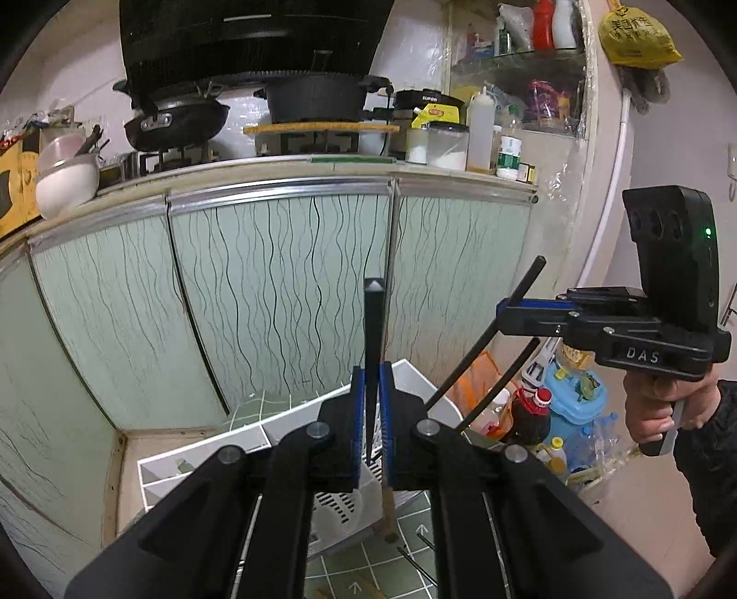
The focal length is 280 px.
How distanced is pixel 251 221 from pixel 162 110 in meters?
0.401

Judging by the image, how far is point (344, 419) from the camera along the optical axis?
0.087 meters

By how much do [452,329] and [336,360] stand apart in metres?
0.339

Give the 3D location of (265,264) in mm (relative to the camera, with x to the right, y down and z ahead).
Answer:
(-206, -85, 535)

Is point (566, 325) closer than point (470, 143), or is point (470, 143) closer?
point (566, 325)

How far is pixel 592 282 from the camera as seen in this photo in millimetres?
637

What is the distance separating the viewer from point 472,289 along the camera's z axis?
740 millimetres

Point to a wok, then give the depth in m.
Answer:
(174, 122), 0.447 m

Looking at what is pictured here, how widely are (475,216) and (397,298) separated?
0.276 meters

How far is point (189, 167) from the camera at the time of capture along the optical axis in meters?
0.450

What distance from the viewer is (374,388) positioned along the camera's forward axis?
114 millimetres

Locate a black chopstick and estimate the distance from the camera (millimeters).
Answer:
[373, 323], 97 millimeters

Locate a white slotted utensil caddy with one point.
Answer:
(239, 443)

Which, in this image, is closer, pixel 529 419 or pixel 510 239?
pixel 529 419

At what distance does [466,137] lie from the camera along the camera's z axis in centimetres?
56.9

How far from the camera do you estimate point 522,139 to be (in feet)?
2.074

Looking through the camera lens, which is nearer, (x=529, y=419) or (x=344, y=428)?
(x=344, y=428)

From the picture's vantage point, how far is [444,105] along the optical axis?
0.707 meters

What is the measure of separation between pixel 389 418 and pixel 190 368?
26.98 inches

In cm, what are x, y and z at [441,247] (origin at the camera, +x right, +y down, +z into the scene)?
(16.9, -13.9, 63.4)
